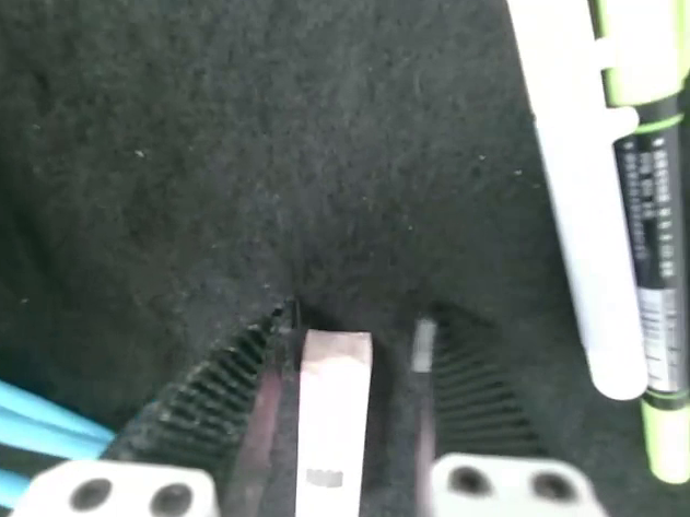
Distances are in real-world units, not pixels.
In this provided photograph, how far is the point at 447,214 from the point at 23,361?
0.381ft

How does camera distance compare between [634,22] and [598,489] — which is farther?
[598,489]

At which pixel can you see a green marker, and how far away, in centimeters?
(651, 237), 10.2 centimeters

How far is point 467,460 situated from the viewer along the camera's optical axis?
0.260 ft

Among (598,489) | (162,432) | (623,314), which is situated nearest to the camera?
(162,432)

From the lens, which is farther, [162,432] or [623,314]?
[623,314]

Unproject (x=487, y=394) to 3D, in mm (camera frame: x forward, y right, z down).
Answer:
(96, 27, 26)

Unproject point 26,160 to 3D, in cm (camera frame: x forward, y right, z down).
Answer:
(11.0, -7.1, -2.2)

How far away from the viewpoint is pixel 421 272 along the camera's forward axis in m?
0.12

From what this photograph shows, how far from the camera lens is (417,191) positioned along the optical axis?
109mm

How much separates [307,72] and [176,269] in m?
0.06

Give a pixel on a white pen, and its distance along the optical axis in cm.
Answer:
[575, 194], 9.9 cm

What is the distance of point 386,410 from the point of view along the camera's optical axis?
5.24 inches

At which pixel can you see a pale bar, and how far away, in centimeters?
[335, 423], 12.1 centimeters

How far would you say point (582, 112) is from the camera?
9.3 cm

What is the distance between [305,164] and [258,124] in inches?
0.51

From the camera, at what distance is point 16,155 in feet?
0.36

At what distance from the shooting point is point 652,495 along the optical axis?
5.56 inches

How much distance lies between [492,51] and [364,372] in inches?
2.91

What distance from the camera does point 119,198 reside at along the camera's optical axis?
113mm
